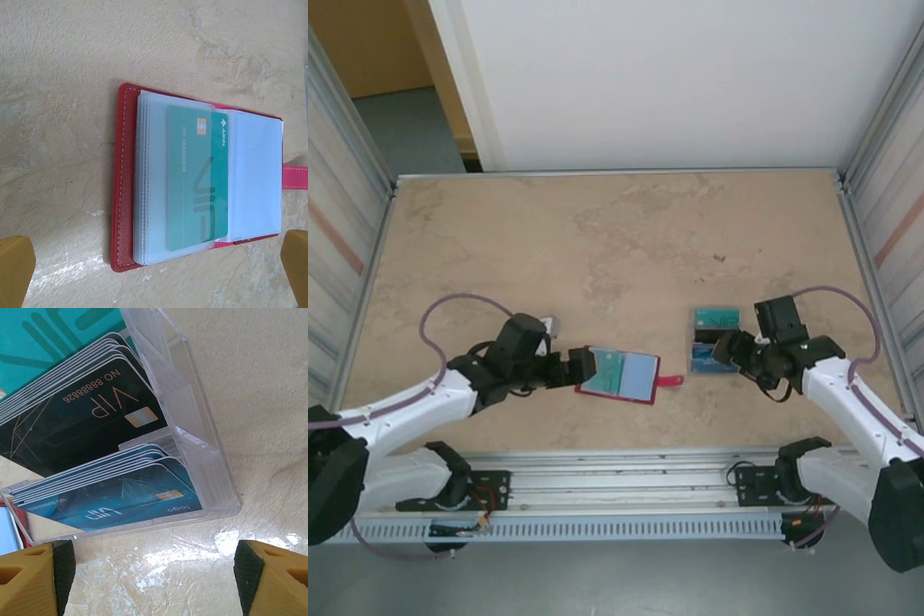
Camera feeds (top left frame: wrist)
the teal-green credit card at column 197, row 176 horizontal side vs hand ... right
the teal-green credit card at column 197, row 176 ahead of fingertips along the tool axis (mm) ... 66
